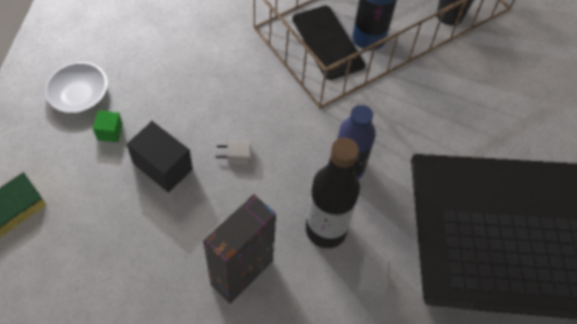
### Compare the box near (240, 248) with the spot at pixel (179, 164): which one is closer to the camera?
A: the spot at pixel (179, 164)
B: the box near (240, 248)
B

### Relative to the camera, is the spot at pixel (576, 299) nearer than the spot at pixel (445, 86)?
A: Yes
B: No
A

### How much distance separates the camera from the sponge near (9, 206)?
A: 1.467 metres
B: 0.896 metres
B

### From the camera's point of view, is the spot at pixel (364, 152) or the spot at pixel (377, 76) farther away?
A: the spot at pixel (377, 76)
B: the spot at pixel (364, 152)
A

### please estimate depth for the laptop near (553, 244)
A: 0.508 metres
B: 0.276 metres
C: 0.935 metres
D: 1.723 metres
C

